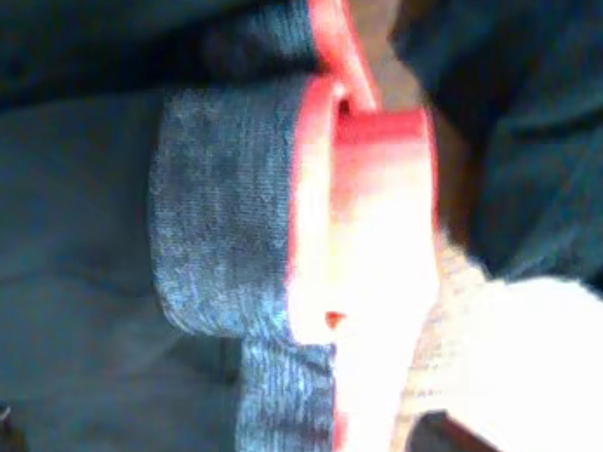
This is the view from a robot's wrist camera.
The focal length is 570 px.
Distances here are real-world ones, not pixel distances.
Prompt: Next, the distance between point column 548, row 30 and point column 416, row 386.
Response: About 13.0 cm

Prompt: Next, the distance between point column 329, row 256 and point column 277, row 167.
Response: About 2.7 cm

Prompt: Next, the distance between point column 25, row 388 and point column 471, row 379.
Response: About 17.2 cm

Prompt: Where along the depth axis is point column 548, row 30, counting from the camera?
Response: About 16.9 cm

